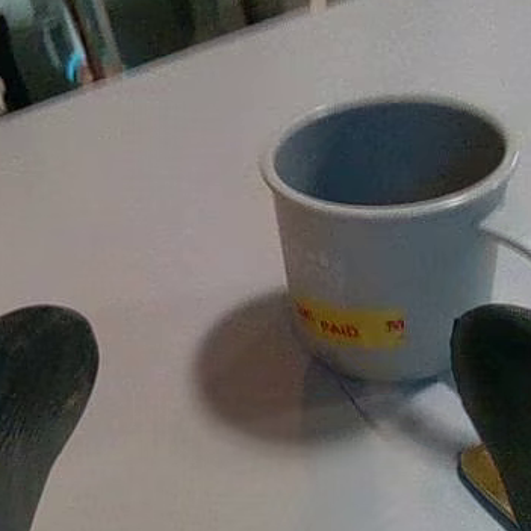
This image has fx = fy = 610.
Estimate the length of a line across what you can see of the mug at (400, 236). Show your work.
Real size ~ 7.3 cm
Opposite edges: (287, 278), (502, 199)
Size in the image = sqrt((502 - 287)**2 + (278 - 199)**2) = 229 px
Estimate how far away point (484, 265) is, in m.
0.187
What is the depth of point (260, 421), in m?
0.214
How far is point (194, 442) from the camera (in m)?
0.212
